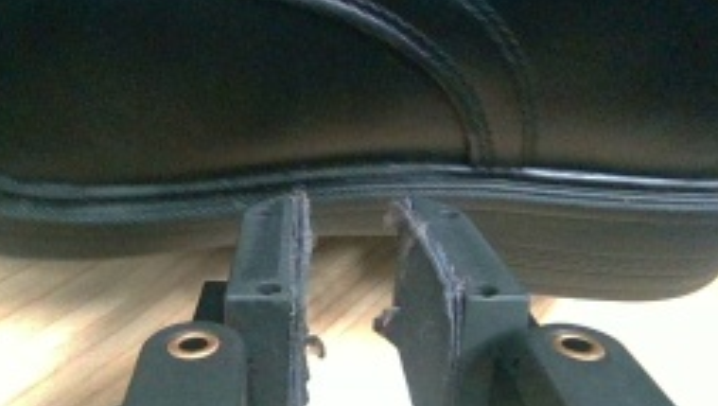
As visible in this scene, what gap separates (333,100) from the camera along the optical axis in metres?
0.112

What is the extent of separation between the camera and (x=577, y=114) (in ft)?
0.406

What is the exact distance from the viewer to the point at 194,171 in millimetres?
116

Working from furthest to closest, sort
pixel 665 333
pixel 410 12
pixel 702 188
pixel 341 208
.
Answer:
pixel 665 333 > pixel 702 188 > pixel 341 208 > pixel 410 12

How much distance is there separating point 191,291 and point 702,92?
5.06 inches

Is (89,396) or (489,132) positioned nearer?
(489,132)

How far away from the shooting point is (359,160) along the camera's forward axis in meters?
0.109

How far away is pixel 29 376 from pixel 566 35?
140 mm

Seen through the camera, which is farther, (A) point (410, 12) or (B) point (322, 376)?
(B) point (322, 376)

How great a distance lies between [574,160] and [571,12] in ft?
0.100

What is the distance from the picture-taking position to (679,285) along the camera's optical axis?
157 millimetres

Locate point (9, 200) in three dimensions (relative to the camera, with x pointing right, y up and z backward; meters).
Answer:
(-0.068, 0.001, -0.113)

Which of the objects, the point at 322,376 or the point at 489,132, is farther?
the point at 322,376

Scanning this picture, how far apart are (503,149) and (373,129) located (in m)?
0.023

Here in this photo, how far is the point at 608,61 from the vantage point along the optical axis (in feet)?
0.383

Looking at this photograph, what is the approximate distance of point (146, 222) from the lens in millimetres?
119

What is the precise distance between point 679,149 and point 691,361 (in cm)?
10.9

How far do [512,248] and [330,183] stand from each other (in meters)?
0.047

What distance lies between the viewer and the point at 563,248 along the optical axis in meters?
0.142

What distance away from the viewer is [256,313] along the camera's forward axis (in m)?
0.071

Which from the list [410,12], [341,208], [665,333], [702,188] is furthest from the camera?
[665,333]

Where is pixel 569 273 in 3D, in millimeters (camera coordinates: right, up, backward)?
(49, -17, -151)

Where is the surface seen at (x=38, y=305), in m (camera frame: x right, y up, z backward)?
(-0.084, -0.027, -0.152)
